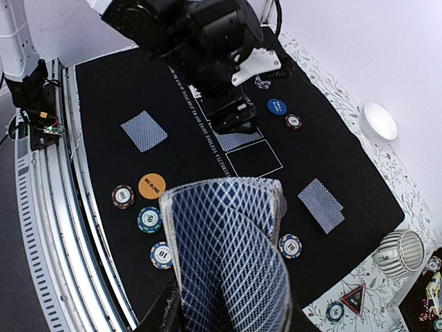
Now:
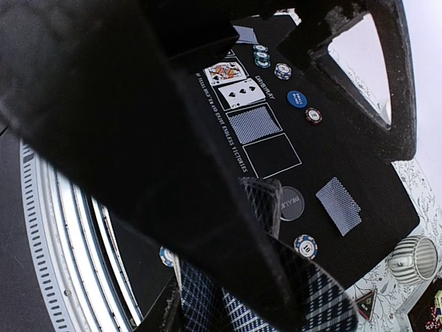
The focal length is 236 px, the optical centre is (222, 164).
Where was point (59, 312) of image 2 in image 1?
[56, 317]
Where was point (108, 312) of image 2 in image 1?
[103, 316]
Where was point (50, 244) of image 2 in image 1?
[45, 251]
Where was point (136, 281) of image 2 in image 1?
[129, 284]
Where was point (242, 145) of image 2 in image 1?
[225, 152]
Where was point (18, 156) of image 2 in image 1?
[14, 169]
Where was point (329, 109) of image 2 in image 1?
[309, 114]
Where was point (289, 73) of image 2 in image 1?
[268, 83]
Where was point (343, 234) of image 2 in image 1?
[327, 232]
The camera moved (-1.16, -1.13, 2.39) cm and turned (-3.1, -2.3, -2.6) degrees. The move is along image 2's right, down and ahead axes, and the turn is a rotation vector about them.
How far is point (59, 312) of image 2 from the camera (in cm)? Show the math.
Same point in image 1: (56, 317)
Lens distortion: too large to triangulate
Depth by eye ≈ 25.9 cm
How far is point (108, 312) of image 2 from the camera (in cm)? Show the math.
Same point in image 1: (103, 316)
Lens distortion: too large to triangulate
Depth by eye ≈ 27.8 cm
